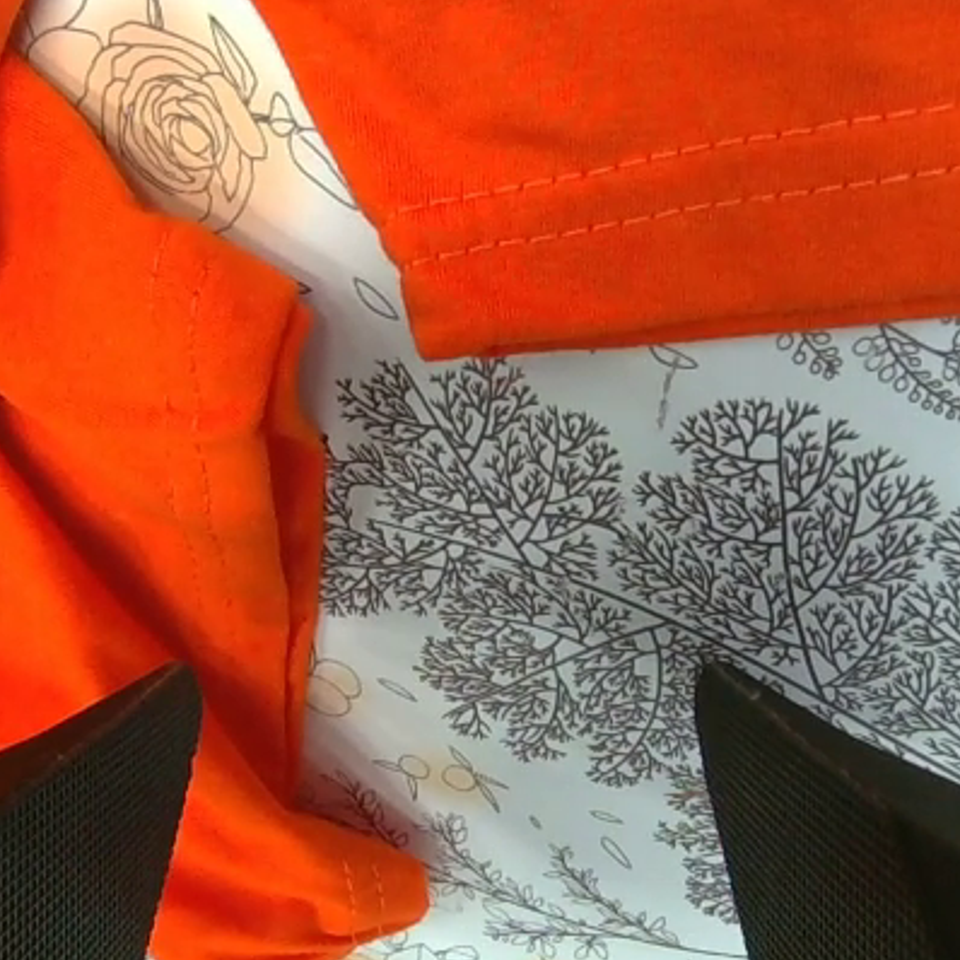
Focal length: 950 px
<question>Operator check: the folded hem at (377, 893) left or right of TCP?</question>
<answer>left</answer>
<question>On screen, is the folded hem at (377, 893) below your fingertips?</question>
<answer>yes</answer>
